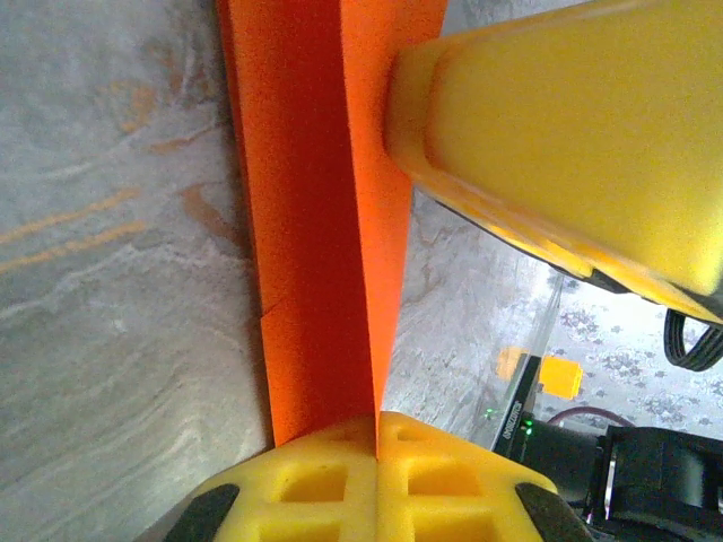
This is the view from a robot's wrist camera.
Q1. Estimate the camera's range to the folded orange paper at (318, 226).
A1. 2.5 in

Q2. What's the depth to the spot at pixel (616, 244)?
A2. 2.1 in

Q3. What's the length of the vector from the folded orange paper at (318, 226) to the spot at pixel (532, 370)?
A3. 15.7 in

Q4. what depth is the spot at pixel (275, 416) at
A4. 2.9 in

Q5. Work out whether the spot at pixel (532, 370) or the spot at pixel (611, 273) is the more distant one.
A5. the spot at pixel (532, 370)

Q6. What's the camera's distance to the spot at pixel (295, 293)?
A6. 2.7 in

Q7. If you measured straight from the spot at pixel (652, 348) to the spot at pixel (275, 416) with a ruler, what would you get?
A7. 26.7 in

